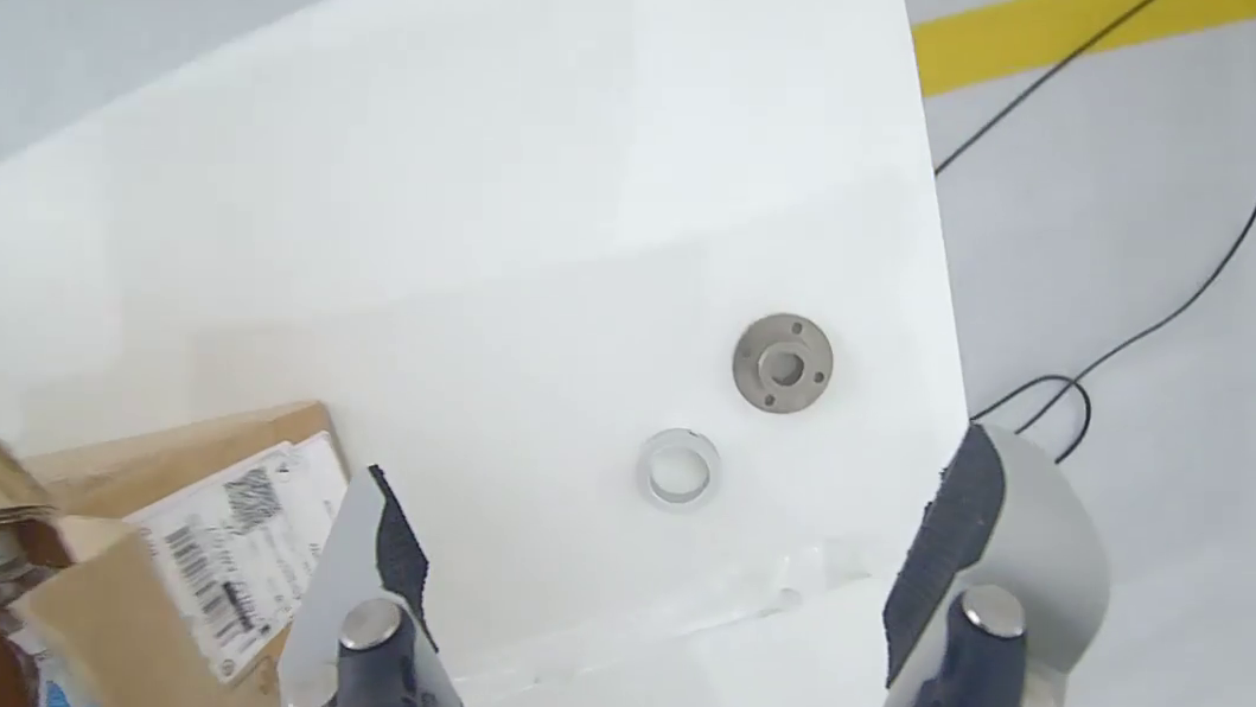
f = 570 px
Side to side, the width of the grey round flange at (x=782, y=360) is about 5.5 centimeters.
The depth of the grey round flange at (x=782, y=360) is 31.1 centimeters.
